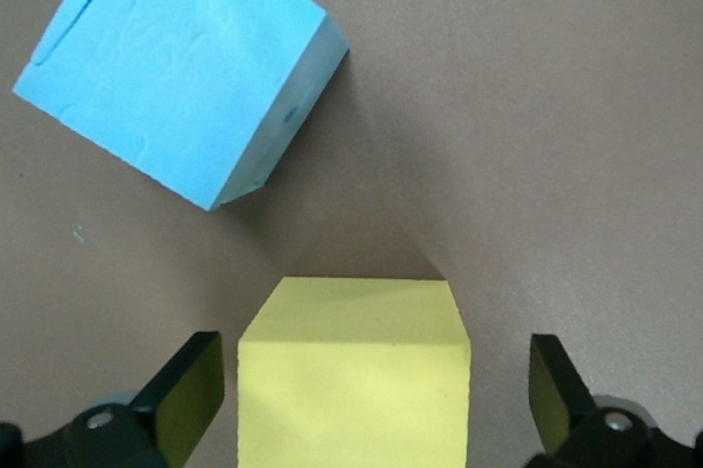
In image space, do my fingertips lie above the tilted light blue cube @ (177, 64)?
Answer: no
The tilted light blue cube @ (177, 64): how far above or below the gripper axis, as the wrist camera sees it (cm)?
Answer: 9.2 centimetres up
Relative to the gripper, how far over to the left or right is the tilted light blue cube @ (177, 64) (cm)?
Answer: 4.8 centimetres to the left
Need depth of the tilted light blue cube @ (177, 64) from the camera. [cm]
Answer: 13.2 centimetres
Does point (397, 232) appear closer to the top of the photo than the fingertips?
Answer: yes
